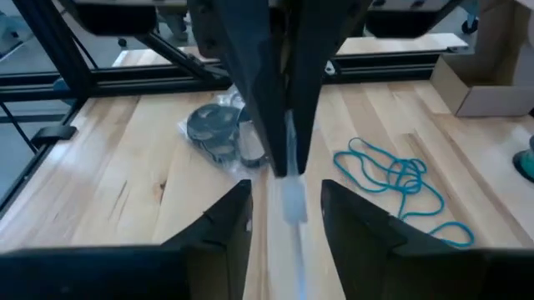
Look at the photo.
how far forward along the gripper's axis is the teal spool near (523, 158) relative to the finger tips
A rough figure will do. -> Around 0.22 metres forward.
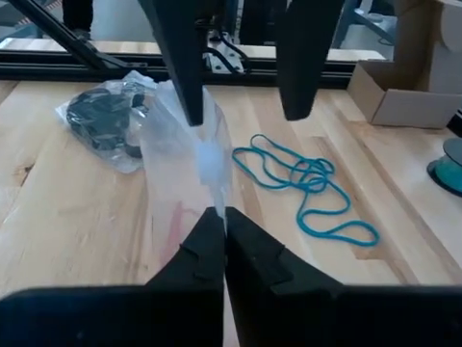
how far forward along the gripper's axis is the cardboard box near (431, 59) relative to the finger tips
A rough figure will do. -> Around 0.30 metres forward.
